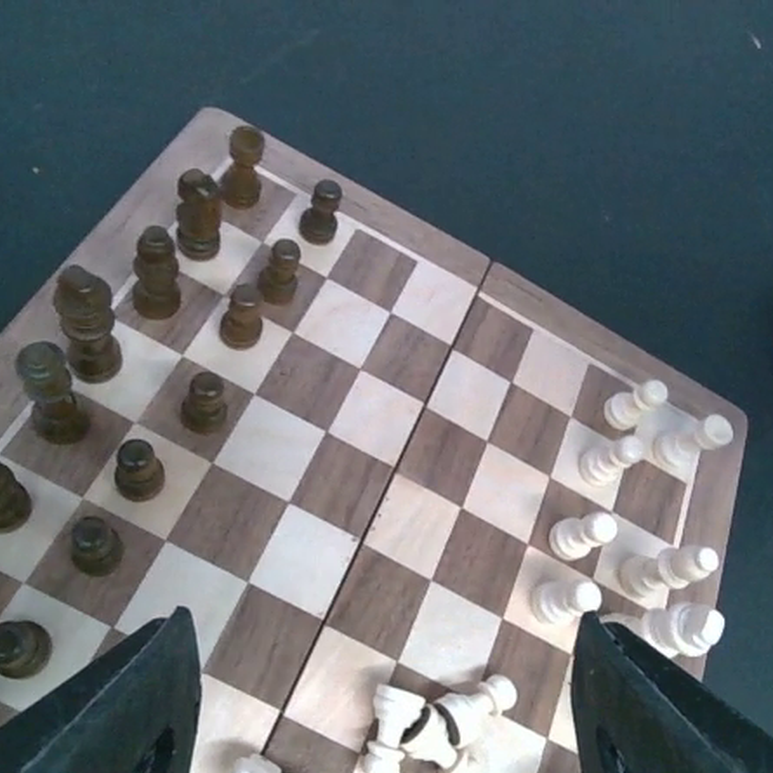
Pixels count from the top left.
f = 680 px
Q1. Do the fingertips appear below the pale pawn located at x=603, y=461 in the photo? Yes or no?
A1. yes

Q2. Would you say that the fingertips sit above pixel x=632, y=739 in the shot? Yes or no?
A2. yes

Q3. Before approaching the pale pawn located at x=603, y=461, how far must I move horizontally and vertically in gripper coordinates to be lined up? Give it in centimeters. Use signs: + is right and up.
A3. [8.4, -6.0]

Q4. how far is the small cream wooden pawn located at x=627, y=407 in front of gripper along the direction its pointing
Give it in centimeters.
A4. 18.8

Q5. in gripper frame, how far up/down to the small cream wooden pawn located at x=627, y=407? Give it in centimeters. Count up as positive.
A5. -4.6

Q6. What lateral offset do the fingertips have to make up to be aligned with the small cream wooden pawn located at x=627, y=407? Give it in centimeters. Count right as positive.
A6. 9.8

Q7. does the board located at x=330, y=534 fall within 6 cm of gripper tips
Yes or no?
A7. no

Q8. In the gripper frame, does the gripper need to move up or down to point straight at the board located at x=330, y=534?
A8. down

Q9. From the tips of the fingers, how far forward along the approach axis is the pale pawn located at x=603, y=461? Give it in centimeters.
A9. 16.6

